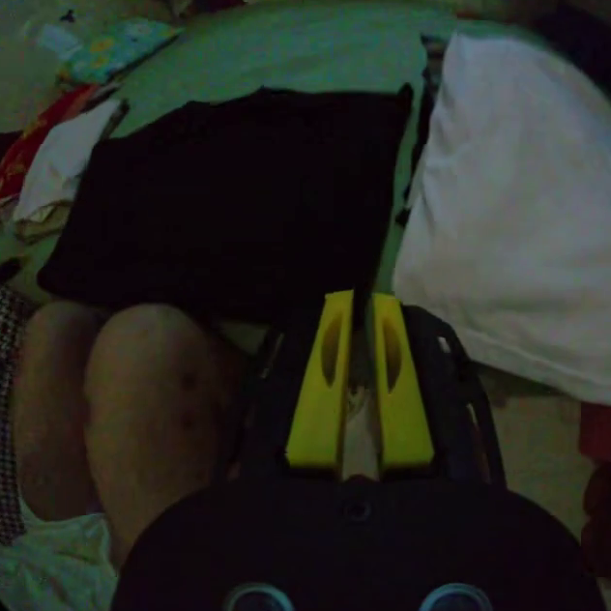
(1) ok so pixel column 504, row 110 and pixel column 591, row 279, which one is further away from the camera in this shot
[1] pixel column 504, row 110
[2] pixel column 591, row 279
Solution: 1
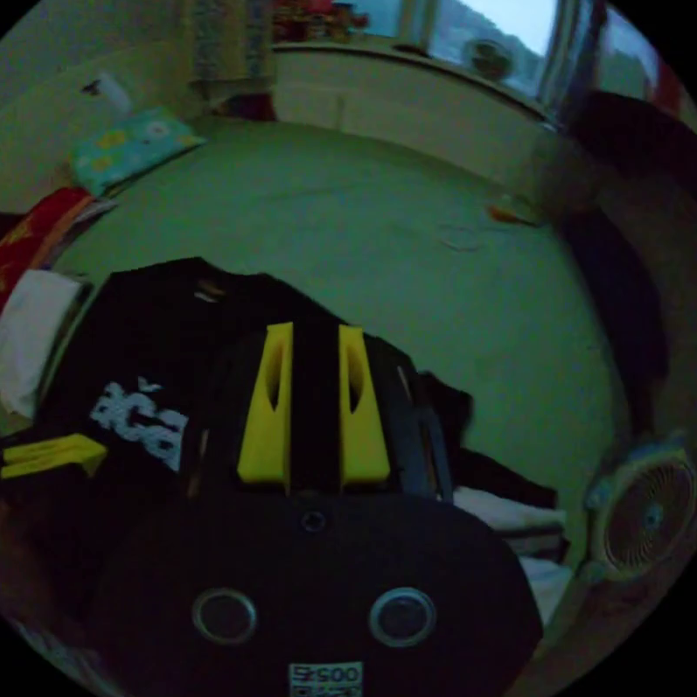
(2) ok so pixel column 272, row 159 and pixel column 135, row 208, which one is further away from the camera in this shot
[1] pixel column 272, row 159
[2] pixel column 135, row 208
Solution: 1
